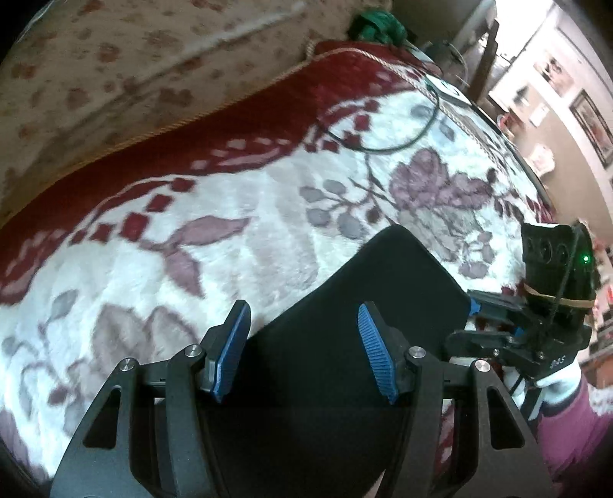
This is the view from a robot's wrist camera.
### Give me the range from the camera to the black pants @ [313, 344].
a. 122 mm b. 248 mm c. 174 mm d. 353 mm
a. 122 mm

### Need depth of pixel [323, 94] from the camera.
a. 278 mm b. 601 mm
a. 278 mm

### Tell me the distance from the viewpoint to pixel [263, 61].
a. 560 mm b. 256 mm c. 1222 mm
b. 256 mm

### Let me know the depth of pixel [290, 63].
a. 282 mm b. 437 mm
a. 282 mm

### What's the depth of pixel [179, 305] in this frame?
a. 128 mm b. 268 mm
a. 128 mm

### Taking depth into account, what's the distance between pixel [323, 94] and pixel [290, 63]?
a. 54 mm b. 88 mm
b. 88 mm

### Next, the distance between the black pants @ [313, 344] and pixel [259, 138].
a. 487 mm b. 247 mm c. 347 mm
b. 247 mm

### If I drew a straight line from pixel [179, 305] to pixel [489, 184], how long would it be?
a. 347 mm b. 536 mm
a. 347 mm

